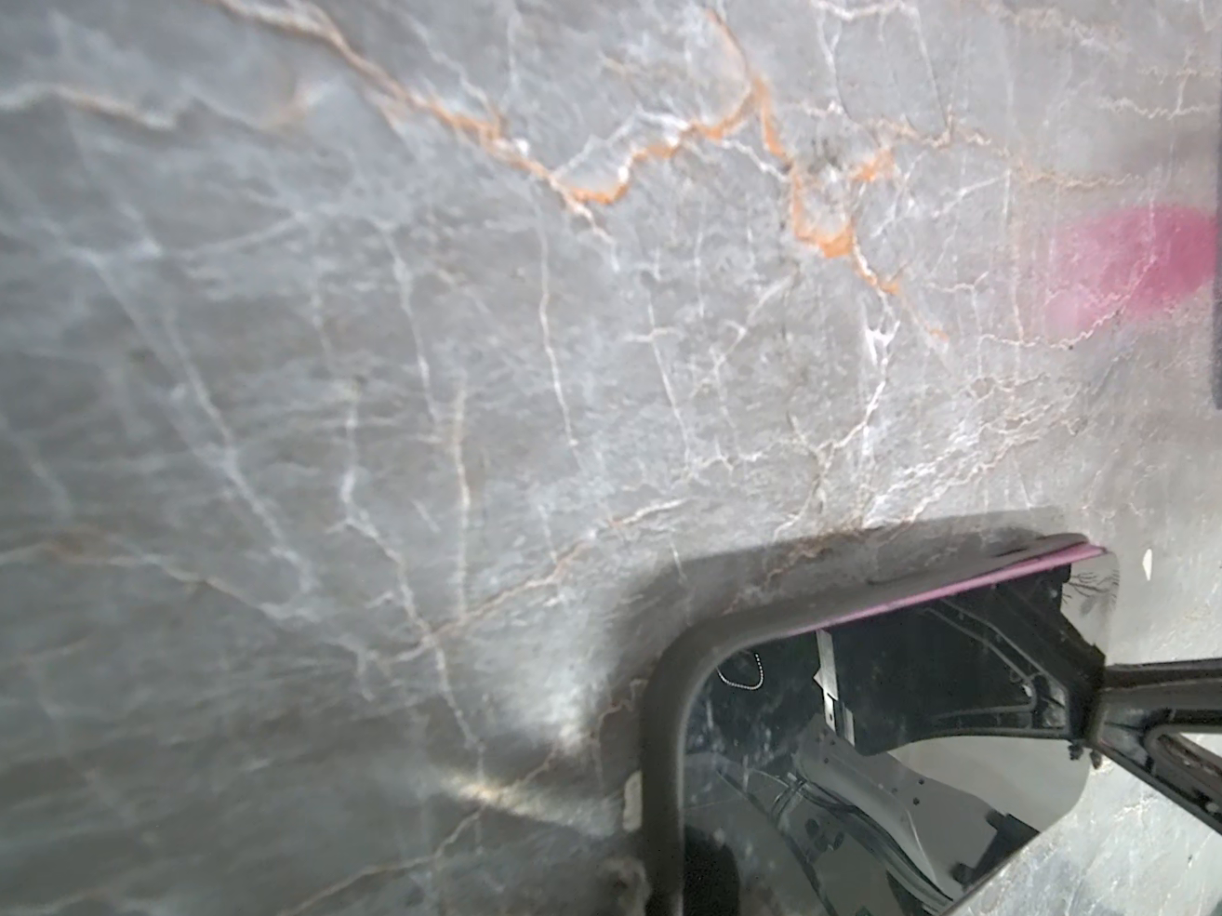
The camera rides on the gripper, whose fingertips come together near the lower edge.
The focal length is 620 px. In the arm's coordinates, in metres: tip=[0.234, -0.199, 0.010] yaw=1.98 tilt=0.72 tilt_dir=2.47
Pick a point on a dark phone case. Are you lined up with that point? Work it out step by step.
Dark phone case: at (714, 639)
Where the gripper would land if lowered straight down: (677, 905)
Offset right in the picture ≈ 0.010 m
Offset up in the picture ≈ 0.036 m
Picture right, in the arm's axes = (cos(yaw), sin(yaw)) = (cos(1.98), sin(1.98)) = (-0.398, 0.917)
Picture up, in the arm's axes = (-sin(yaw), cos(yaw)) = (-0.917, -0.398)
Move = offset right · picture right + offset up · picture up = 0.010 · (-0.398, 0.917) + 0.036 · (-0.917, -0.398) = (-0.037, -0.005) m
Target = tip + move = (0.234, -0.199) + (-0.037, -0.005) = (0.197, -0.204) m
Length of the move = √((-0.037)² + (-0.005)²) = 0.037 m
Lined up (within 0.02 m)? 0.037 ≥ 0.02, so no
